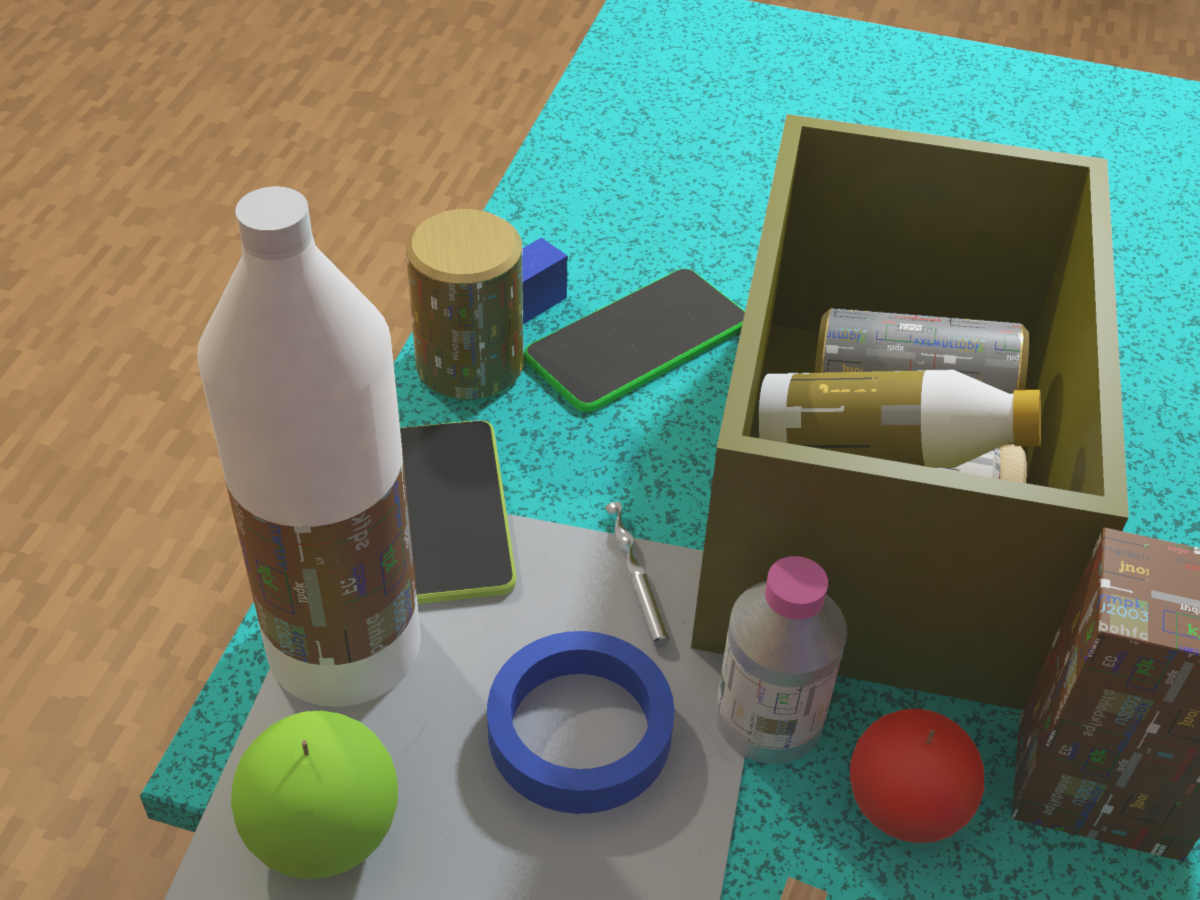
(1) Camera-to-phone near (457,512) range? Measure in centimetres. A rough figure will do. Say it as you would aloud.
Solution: Ninety centimetres.
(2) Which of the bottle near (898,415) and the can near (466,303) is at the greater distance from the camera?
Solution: The can.
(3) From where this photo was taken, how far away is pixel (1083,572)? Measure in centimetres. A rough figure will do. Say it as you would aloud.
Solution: Seventy-three centimetres.
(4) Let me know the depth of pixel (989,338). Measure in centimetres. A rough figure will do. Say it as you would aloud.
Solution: Eighty-five centimetres.
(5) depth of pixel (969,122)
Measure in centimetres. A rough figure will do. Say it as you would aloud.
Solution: One hundred twenty-two centimetres.
